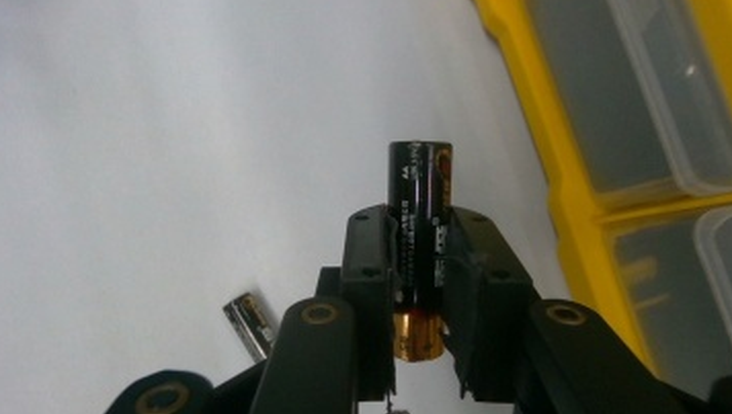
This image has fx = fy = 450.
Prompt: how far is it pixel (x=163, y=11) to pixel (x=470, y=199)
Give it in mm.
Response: 181 millimeters

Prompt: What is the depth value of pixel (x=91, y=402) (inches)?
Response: Looks like 7.9 inches.

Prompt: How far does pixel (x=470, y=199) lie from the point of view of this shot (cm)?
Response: The camera is 22.2 centimeters from pixel (x=470, y=199).

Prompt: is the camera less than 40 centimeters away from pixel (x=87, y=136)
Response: Yes.

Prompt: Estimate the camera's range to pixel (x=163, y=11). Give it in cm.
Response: Close to 22.7 centimeters.

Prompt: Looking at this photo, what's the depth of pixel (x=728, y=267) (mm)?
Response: Roughly 127 millimeters.

